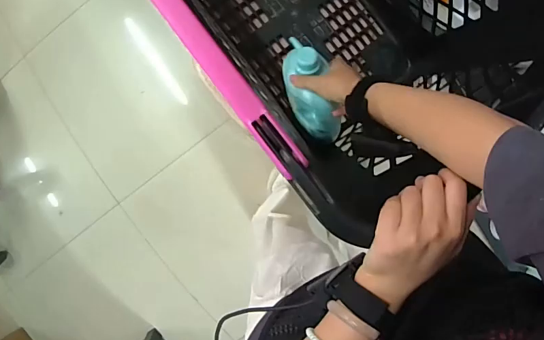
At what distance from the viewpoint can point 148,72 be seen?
1.194 meters

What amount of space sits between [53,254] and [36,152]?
1.171 ft

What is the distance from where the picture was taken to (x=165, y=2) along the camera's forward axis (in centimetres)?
30.8

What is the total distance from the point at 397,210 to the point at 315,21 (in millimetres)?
530

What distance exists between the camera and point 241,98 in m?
0.321

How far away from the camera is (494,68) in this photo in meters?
0.485

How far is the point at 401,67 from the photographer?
2.500ft

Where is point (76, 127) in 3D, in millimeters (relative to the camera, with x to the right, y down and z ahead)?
(-628, -122, 1239)

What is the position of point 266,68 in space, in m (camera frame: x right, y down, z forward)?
(-0.011, -0.187, 0.760)

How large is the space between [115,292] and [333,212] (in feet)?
3.998

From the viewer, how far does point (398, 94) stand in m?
0.391

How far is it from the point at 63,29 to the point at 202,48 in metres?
1.115

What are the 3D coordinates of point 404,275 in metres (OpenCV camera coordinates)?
(0.108, 0.089, 0.327)

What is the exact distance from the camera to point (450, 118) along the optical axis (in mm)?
330

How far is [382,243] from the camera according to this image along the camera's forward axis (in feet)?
1.064

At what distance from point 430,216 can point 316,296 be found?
0.477ft

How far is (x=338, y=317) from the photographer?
0.356 m
